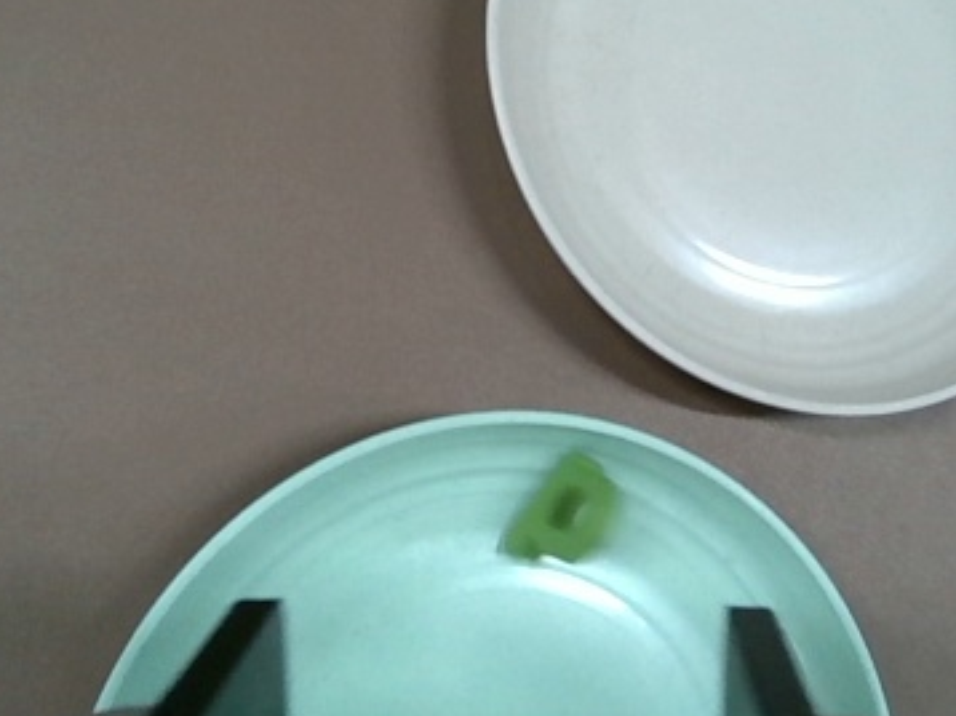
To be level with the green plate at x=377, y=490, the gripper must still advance 8.7 centimeters.
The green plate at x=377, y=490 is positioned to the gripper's left.
